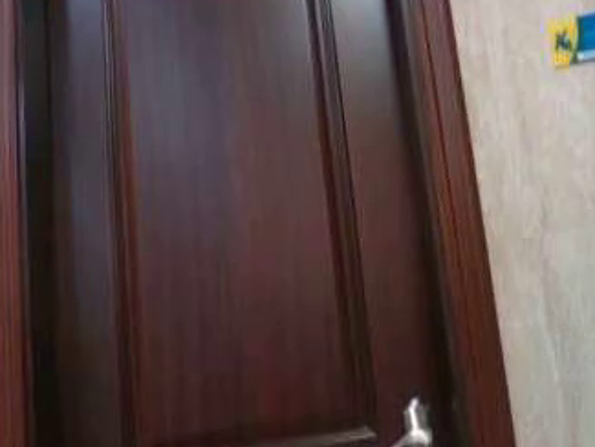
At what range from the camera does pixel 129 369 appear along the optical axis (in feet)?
3.51

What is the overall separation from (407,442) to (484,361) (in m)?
0.16

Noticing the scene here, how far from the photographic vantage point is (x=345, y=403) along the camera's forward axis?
1.05m

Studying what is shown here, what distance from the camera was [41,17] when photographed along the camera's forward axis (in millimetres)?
1175

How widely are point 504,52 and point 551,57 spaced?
0.256 ft

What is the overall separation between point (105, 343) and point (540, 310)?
0.75 metres

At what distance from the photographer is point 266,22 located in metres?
1.20

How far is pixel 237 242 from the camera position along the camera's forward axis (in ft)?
3.65

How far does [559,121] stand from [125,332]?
80.6 cm

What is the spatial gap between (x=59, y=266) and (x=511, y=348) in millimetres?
811

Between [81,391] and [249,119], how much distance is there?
1.632 feet

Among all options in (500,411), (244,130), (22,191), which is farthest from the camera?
(244,130)

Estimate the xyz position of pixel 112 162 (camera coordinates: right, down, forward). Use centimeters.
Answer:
(-36.2, -8.9, 114.8)

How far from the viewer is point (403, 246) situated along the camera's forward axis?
109.3 cm

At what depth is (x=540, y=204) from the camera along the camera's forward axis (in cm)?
100.5

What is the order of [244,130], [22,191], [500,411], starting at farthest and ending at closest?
[244,130]
[22,191]
[500,411]

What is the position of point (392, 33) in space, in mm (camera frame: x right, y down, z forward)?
(177, -267, 1160)

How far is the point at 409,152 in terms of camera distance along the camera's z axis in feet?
3.66

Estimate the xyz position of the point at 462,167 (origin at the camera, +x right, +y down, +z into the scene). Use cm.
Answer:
(26.8, -6.7, 100.6)

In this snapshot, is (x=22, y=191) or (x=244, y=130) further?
(x=244, y=130)

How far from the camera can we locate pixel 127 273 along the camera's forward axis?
1104mm

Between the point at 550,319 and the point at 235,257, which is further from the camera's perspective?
the point at 235,257

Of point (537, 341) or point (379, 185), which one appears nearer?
point (537, 341)
